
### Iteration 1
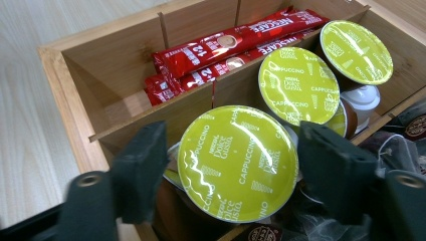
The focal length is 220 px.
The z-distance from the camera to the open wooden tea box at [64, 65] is 12.7 cm.
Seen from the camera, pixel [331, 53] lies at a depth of 13.6 cm.

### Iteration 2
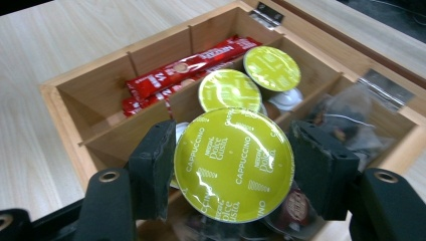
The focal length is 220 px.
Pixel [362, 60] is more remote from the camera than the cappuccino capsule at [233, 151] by 10.9 cm.
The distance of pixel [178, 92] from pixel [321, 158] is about 13.2 cm.
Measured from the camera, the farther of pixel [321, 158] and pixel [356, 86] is pixel [356, 86].

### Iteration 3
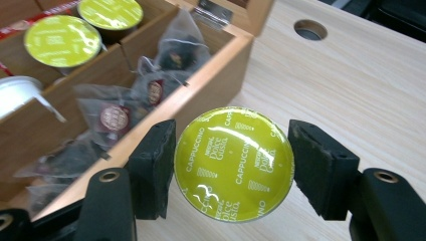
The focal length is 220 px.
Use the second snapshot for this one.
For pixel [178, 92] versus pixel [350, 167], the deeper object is pixel [178, 92].

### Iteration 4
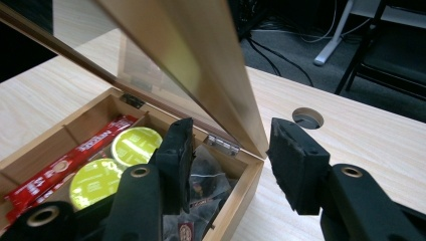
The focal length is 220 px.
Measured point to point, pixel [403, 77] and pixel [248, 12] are 127.9 cm apart.
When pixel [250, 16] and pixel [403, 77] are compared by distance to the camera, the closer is pixel [403, 77].
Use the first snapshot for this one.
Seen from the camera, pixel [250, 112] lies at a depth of 10.7 cm.
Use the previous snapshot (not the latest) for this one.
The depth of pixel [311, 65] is 28.1 cm.
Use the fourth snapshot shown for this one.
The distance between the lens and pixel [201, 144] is 23.8 cm.
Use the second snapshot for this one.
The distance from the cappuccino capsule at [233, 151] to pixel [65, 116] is 14.8 cm.
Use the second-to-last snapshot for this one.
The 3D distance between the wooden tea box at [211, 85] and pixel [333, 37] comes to 24.6 cm.
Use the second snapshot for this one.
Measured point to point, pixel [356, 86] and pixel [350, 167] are 13.6 cm apart.
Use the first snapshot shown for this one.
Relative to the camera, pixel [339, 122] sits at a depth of 13.5 cm.
